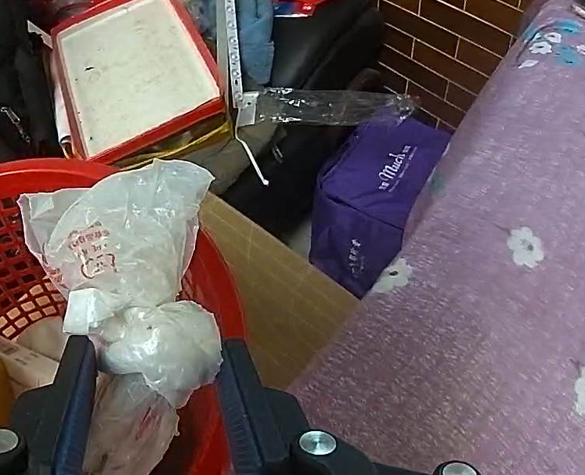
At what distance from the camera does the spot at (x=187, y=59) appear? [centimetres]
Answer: Roughly 64.1 cm from the viewpoint.
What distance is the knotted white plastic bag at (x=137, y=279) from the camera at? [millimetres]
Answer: Its depth is about 113 mm.
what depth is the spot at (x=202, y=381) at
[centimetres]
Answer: It's 11.3 cm away.
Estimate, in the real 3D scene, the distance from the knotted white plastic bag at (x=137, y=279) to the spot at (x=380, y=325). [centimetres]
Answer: The distance is about 13.1 cm.
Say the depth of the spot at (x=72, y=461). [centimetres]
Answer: Roughly 7.3 cm.
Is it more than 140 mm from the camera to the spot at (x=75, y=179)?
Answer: Yes.
